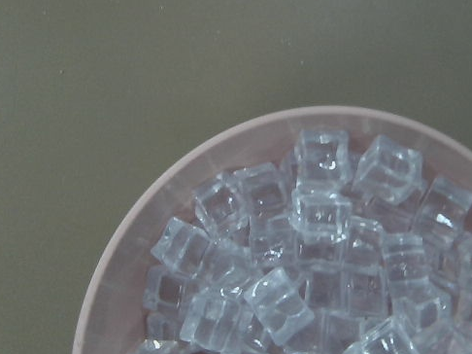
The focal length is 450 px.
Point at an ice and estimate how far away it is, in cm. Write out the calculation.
Position in the image: (389, 166)
Edges: (362, 158), (417, 185)
Size in pixels = √((417 - 362)² + (185 - 158)²) = 61 px
Physical size ≈ 2.9 cm
Depth = focal length · physical size / size in pixels = 450 · 2.9 / 61 = 21.4 cm
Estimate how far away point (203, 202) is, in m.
0.209
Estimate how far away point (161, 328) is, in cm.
20.4
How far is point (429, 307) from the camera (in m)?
0.214
